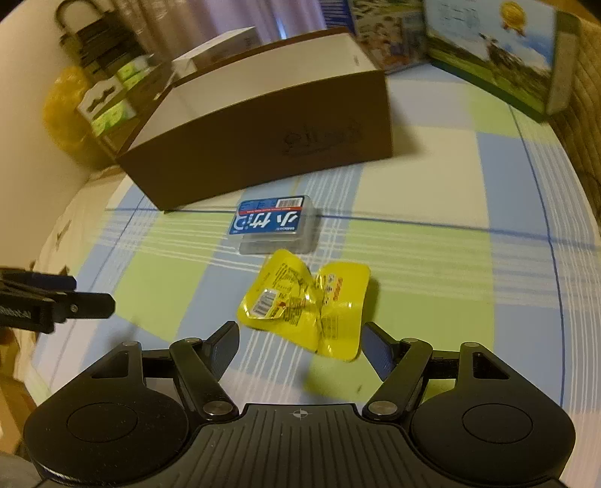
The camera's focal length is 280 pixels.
> Please report the distance between the lens and the blue case located at x=276, y=223. Answer in mm.
about 269 mm
> does the cloth located at x=432, y=263 sit further than 100 mm away from the lens
(Y/N)
Y
> If you stretched a string from the blue case located at x=276, y=223 straight to the point at x=192, y=321, how long would it be? Answer in mm.
about 133 mm
> Please report the distance between the lens and the yellow packet located at x=306, y=306. Answer in mm.
about 229 mm
> I need to know which is nearer the camera, the point at x=476, y=236 or the point at x=115, y=56.
the point at x=476, y=236
> What is the distance between the camera and the point at x=467, y=327? Answer in mm.
about 194 mm
> The point at x=192, y=321 is less than 200 mm from camera, true? (Y/N)
N
